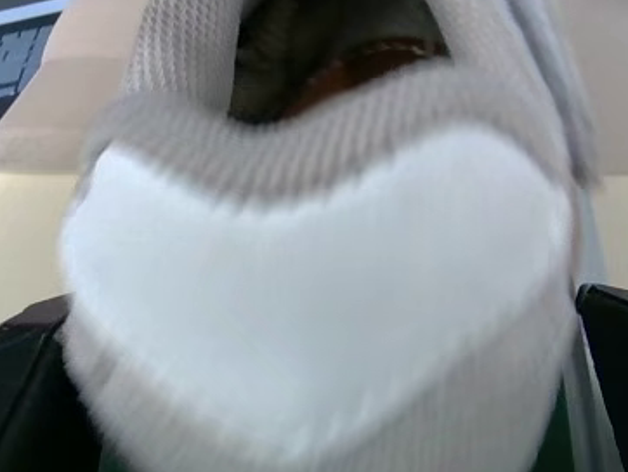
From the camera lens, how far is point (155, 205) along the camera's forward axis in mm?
67

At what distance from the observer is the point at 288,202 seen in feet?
0.207

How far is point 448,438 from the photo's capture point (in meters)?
0.068

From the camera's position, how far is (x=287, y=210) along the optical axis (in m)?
0.063

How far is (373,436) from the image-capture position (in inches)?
2.48

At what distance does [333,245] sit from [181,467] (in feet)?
0.090

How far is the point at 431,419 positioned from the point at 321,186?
2.5 cm

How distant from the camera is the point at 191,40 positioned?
3.47 inches

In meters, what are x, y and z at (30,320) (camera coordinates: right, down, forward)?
(-0.031, 0.009, 0.073)

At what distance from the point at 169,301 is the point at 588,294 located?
0.058 m

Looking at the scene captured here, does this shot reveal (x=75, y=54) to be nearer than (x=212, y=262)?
No

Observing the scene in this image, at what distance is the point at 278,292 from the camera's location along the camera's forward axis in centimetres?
6.3

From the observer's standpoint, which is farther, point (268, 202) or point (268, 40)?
point (268, 40)

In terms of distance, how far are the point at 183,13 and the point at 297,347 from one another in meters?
0.050

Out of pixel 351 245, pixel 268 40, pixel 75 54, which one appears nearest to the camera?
pixel 351 245

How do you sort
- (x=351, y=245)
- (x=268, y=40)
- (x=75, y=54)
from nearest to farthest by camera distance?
(x=351, y=245)
(x=268, y=40)
(x=75, y=54)

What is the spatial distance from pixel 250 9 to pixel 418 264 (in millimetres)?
57

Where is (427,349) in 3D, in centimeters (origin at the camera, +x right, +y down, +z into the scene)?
(1.1, 1.1, 6.5)

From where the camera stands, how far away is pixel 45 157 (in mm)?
271

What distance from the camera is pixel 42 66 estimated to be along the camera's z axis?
0.326 m

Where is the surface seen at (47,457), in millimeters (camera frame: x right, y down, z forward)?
(-27, 22, 67)
